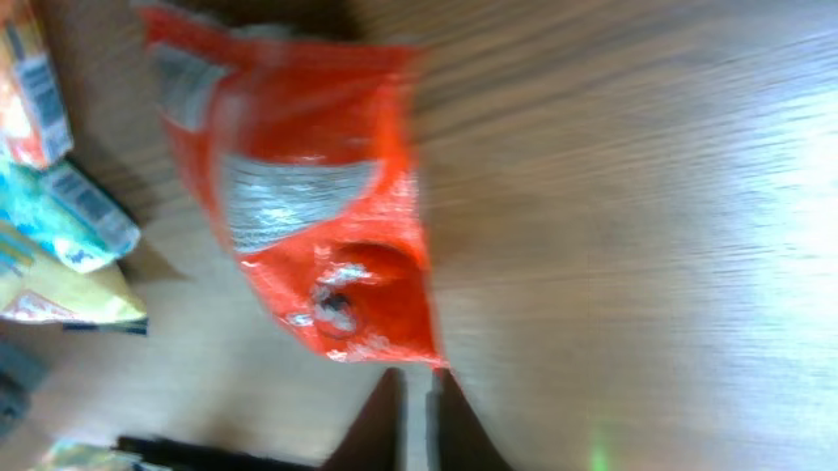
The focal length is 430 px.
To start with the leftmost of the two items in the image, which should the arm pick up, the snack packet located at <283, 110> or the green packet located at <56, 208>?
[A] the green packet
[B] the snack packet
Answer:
A
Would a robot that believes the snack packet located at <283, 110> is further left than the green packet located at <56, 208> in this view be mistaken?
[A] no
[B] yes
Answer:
B
